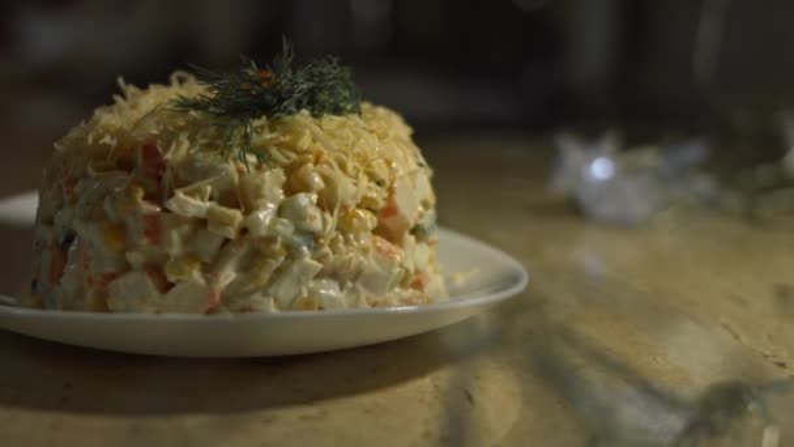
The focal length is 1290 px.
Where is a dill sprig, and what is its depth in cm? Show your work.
Pixel: (270, 96)
Opposite edges: (173, 107), (351, 81)
Size in pixels = sqrt((351 - 173)^2 + (107 - 81)^2) = 180 px
Physical size ≈ 6.5 cm
Distance = focal length * physical size / size in pixels = 1290 * 6.5 / 180 = 46.6 cm
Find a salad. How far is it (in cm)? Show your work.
Pixel: (238, 203)
Opposite edges: (38, 211), (434, 195)
Size in pixels = sqrt((434 - 38)^2 + (211 - 195)^2) = 396 px
Physical size ≈ 13.6 cm
Distance = focal length * physical size / size in pixels = 1290 * 13.6 / 396 = 44.3 cm
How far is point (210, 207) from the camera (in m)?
0.430
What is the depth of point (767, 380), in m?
0.466
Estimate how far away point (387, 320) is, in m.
0.421
